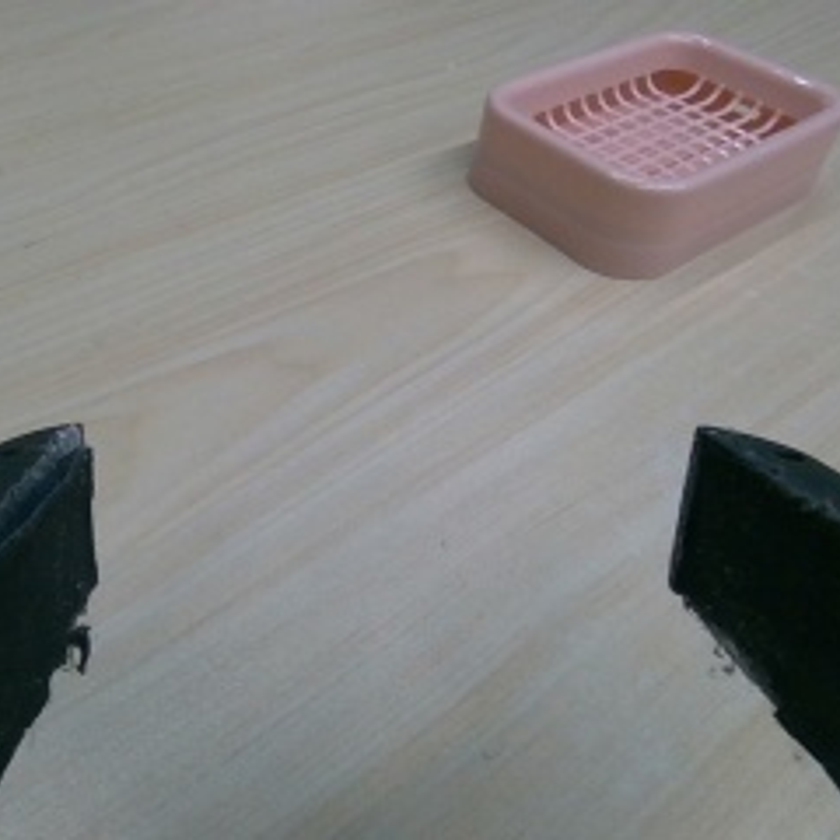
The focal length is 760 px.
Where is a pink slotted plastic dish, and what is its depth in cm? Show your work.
Position in the image: (649, 145)
Endpoints: (495, 91), (781, 206)
Size in pixels = sqrt((781 - 495)^2 + (206 - 91)^2) = 308 px
Real size ≈ 11.3 cm
Depth = focal length * real size / size in pixels = 760 * 11.3 / 308 = 27.9 cm
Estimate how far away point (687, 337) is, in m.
0.23
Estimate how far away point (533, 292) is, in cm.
24.7
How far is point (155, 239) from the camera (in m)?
0.26
